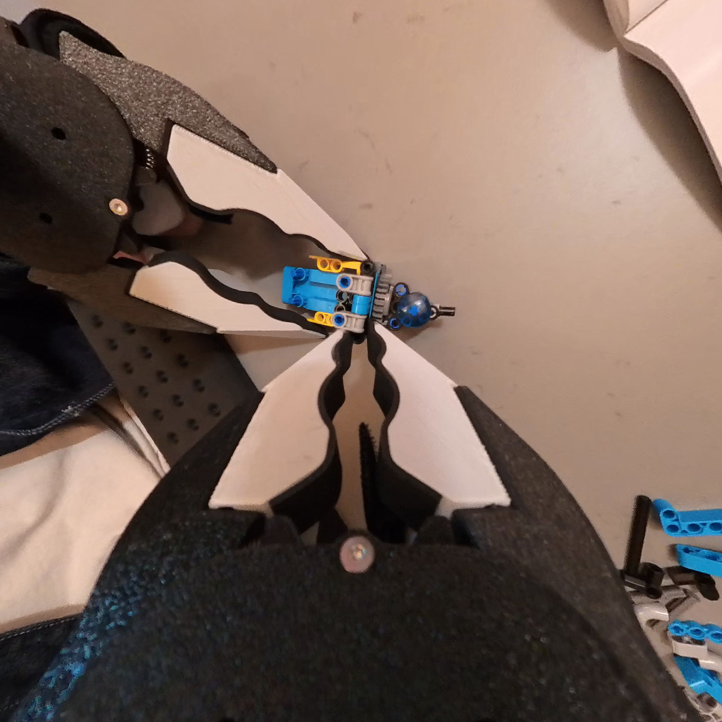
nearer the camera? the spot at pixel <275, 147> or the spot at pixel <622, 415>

the spot at pixel <622, 415>

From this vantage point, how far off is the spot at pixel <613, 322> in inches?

5.8 in

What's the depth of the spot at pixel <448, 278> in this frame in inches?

6.6 in

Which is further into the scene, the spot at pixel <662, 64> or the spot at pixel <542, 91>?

the spot at pixel <542, 91>

